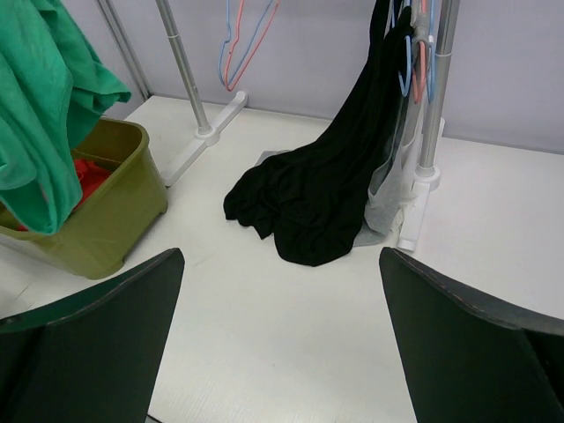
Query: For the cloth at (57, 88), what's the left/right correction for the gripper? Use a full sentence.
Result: The arm's lateral step to align the jaws with the cloth at (57, 88) is 27.7 centimeters to the left.
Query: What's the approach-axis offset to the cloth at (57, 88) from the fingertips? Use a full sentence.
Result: Along the gripper's pointing direction, the cloth at (57, 88) lies ahead of the fingertips by 30.6 centimeters.
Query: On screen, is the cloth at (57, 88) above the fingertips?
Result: Yes.
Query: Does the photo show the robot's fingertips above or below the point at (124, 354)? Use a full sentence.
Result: In the photo, the robot's fingertips are above the point at (124, 354).
